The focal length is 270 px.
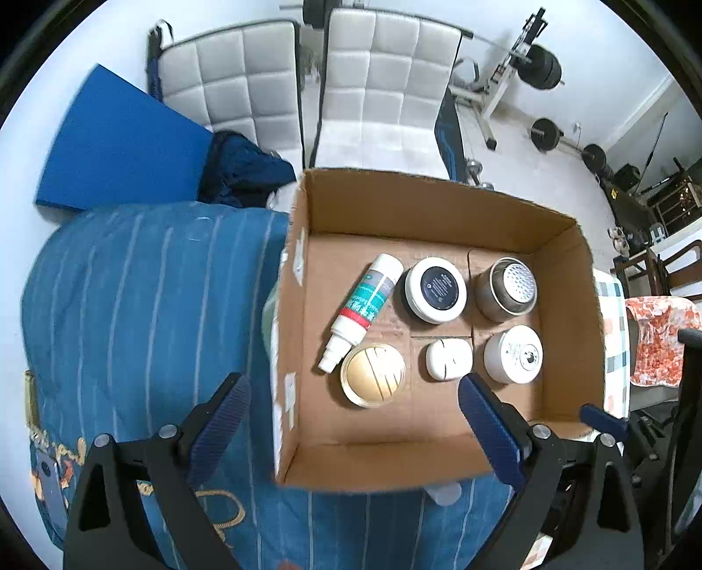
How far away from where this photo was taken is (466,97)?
1413mm

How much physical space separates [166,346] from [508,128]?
2.35 m

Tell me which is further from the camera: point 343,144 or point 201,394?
point 343,144

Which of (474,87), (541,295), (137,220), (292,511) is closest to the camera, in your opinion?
(292,511)

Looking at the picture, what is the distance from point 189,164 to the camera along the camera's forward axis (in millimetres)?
515

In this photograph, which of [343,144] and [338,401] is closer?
[338,401]

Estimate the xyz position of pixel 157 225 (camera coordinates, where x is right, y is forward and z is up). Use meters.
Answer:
(-0.257, 0.276, 0.095)

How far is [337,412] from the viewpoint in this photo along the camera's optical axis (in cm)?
26.4

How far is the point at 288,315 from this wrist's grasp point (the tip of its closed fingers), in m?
0.10

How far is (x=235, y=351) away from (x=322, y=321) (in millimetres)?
101

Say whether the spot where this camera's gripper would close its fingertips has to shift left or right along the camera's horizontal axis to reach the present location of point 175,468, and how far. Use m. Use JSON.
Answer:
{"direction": "left", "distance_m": 0.047}

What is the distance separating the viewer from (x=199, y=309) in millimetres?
269

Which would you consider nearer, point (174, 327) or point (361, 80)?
point (174, 327)

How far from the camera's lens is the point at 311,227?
298 mm

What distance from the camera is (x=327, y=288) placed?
0.30 meters

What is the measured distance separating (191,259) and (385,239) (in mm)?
236

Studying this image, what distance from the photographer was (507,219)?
0.869 feet

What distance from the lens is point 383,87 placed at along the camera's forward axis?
650 mm

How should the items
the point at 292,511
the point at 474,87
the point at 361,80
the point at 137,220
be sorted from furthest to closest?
the point at 474,87 → the point at 361,80 → the point at 137,220 → the point at 292,511

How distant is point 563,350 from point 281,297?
1.108 ft

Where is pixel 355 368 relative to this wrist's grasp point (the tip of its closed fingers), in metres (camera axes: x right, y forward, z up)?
(0.003, 0.121, -0.033)

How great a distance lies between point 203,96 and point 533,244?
812 mm

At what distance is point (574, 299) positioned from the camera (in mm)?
251

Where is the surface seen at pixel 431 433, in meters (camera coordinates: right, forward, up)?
(0.088, 0.267, -0.153)

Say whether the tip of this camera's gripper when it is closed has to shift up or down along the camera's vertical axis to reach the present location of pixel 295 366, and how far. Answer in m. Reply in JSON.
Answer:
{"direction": "down", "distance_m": 0.029}

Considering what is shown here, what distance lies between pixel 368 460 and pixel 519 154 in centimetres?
207.4

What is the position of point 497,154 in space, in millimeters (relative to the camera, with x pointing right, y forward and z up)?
(948, 1399, 937)
